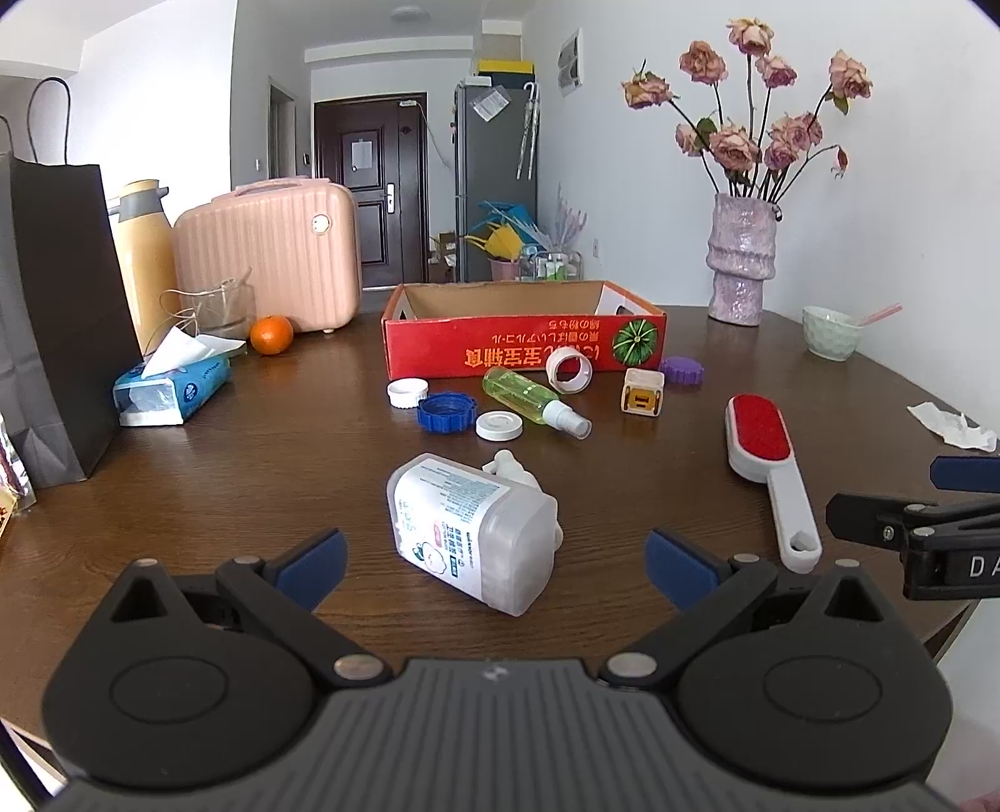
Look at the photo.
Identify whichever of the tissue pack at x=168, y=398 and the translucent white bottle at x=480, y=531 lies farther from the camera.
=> The tissue pack.
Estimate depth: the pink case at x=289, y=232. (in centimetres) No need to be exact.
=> 61 centimetres.
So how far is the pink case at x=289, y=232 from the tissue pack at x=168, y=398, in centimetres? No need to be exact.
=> 33 centimetres.
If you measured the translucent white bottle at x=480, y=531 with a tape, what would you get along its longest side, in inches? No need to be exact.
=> 4 inches.
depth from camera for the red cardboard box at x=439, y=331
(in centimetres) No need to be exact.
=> 50 centimetres.
